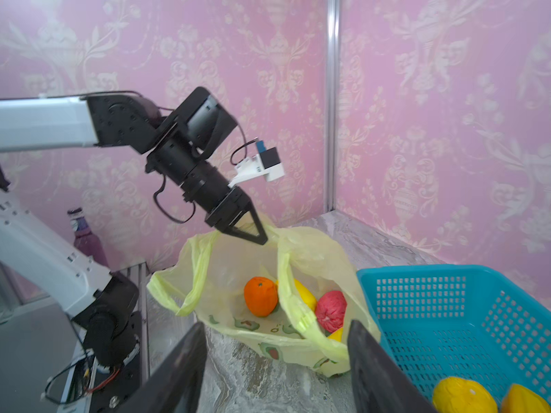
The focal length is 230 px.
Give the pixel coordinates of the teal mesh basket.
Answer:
[444, 272]

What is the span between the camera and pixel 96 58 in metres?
0.535

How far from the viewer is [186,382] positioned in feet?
0.247

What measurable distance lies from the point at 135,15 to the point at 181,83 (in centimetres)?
16.0

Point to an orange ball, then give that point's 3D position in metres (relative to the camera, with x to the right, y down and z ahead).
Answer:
[260,296], at (-0.031, 0.176, 0.490)

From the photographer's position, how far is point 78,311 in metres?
0.366

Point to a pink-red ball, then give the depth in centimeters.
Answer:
(331, 310), 43.4 centimeters

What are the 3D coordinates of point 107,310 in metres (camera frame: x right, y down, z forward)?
(-0.272, 0.158, 0.379)

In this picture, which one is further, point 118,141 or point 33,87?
point 33,87

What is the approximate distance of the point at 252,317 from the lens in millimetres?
499

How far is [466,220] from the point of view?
0.580 metres

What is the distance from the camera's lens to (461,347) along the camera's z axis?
1.361 ft

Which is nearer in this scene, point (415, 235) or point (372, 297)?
point (372, 297)

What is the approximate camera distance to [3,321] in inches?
21.24

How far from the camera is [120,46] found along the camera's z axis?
1.802 ft

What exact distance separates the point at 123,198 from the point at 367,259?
702mm

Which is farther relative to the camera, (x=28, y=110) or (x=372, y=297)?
(x=372, y=297)

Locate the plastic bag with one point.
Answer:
[229,257]

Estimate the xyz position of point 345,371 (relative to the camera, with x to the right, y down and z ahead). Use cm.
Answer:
(11.2, 24.8, 38.0)

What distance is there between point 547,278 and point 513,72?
1.296ft

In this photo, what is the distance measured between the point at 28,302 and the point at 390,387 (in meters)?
0.856
